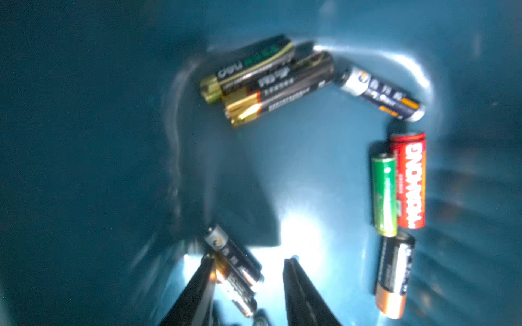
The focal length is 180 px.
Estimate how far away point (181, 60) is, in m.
0.08
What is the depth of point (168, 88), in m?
0.08
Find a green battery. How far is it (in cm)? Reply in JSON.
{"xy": [383, 162], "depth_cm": 9.1}
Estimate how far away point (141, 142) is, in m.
0.07
